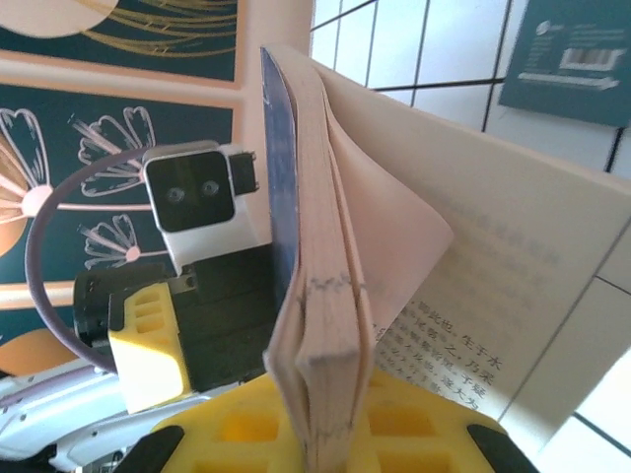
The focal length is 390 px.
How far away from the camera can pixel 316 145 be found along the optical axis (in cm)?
8.6

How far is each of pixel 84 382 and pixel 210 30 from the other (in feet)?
1.770

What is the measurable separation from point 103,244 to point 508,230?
27.19 inches

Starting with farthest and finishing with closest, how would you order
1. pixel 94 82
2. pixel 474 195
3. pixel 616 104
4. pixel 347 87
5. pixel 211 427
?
pixel 94 82
pixel 616 104
pixel 347 87
pixel 474 195
pixel 211 427

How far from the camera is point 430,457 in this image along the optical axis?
0.057 m

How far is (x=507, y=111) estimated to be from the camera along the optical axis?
279mm

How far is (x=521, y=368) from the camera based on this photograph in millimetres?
108

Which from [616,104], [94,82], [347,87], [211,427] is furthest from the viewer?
[94,82]

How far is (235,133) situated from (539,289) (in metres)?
0.639

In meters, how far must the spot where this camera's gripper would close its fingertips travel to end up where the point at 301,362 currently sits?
0.047

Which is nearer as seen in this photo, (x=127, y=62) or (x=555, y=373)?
(x=555, y=373)

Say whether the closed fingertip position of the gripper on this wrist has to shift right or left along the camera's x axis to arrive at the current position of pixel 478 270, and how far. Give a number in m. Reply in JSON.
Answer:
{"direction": "right", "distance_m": 0.043}

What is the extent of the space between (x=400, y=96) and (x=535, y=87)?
17.2 centimetres

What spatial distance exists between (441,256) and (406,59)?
34.0cm

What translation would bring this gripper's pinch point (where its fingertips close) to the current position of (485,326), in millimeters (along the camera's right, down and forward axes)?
(47, -10, 18)

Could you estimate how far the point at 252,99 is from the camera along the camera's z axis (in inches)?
26.21

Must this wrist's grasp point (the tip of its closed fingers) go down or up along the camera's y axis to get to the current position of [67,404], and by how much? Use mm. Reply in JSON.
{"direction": "down", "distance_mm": 108}

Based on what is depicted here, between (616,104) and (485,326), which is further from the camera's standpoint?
(616,104)

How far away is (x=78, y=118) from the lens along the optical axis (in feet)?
1.931

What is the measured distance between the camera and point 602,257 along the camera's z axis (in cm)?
8.6

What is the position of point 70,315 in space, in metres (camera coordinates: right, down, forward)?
(-0.424, 0.130, 0.669)

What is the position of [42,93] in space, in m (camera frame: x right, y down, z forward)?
(-0.399, -0.216, 0.565)

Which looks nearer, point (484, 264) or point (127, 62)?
point (484, 264)

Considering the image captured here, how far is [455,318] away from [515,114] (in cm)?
21.6

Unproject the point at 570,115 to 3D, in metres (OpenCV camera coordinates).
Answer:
(0.149, -0.073, 0.226)

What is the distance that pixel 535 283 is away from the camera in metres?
0.098

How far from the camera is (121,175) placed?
635 mm
